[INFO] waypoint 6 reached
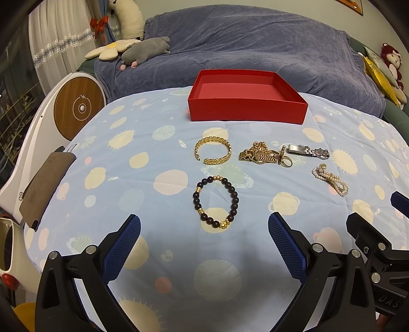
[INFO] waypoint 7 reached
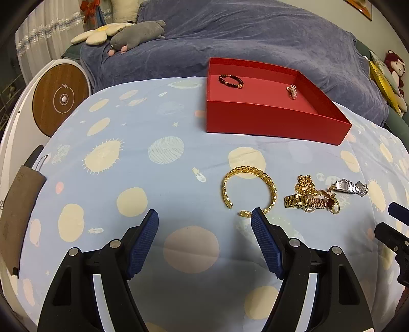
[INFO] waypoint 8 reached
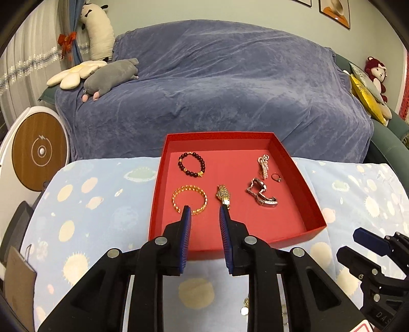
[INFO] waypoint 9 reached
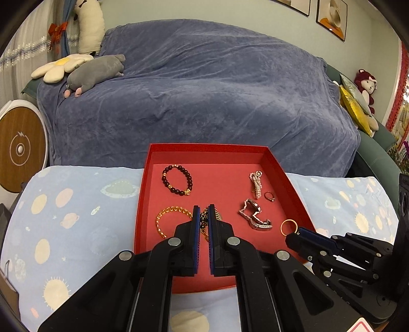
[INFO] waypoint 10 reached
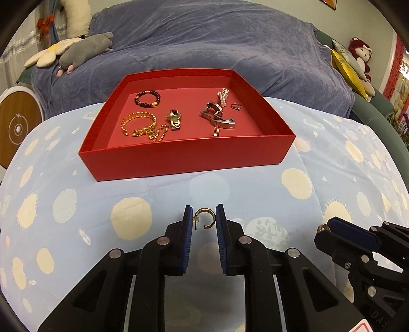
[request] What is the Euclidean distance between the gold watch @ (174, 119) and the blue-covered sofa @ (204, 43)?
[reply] approximately 866 mm
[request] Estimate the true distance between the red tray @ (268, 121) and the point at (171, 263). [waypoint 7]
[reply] approximately 196 mm
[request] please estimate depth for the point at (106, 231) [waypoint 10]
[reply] approximately 128 mm
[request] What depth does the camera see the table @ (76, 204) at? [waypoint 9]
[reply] approximately 210 mm
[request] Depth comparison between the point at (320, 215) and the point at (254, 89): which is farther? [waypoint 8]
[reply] the point at (254, 89)
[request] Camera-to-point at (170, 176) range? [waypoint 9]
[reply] approximately 287 mm
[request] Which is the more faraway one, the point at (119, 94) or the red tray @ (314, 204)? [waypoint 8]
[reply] the point at (119, 94)
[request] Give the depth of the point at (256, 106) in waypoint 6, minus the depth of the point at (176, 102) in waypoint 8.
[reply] -421 mm
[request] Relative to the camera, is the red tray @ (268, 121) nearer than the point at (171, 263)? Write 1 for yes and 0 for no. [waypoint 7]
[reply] 0
